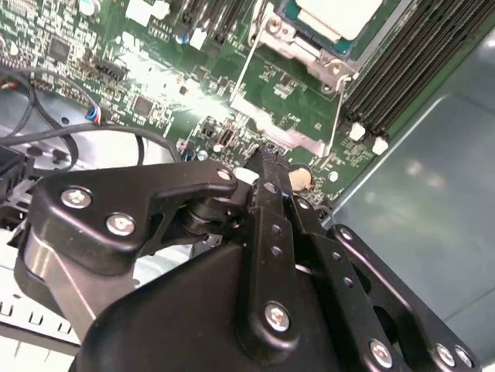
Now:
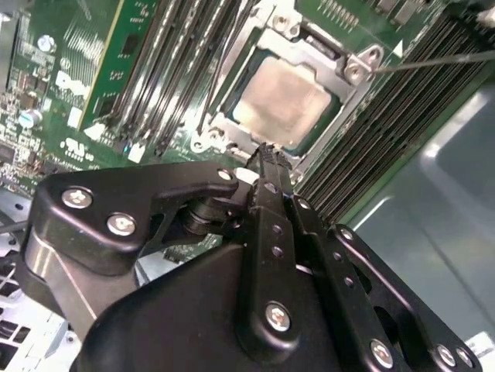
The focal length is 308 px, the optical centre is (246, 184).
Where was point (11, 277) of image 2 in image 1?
hidden
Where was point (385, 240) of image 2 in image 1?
[442, 135]
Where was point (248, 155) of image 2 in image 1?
[306, 48]
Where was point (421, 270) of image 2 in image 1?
[490, 145]
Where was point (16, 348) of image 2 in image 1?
hidden
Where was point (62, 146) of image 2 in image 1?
[118, 42]
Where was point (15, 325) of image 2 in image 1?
hidden
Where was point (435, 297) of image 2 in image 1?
out of view
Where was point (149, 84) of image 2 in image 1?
out of view
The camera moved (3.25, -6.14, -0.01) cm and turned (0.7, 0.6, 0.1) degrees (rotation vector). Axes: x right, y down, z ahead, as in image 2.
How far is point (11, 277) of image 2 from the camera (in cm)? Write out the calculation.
In image 1: hidden, so can't triangulate
Depth ≈ 22.5 cm
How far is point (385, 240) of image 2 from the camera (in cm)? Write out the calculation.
In image 1: (442, 135)
Lens distortion: small
Without the rotation = (442, 135) rotated by (-0.7, -0.6, -0.1) degrees = (437, 139)
Parallax in y = 139 − 240 = -101 px
Pixels from centre = 139 − 184 = -45 px
Depth = (focal length × move down − pixels from centre × move ahead) ÷ parallax = (308 × (-6.14) − (-45) × (-0.01)) ÷ (-101) = (-1891.12 − 0.45) ÷ (-101) = -1891.57 ÷ (-101) = 18.7 cm
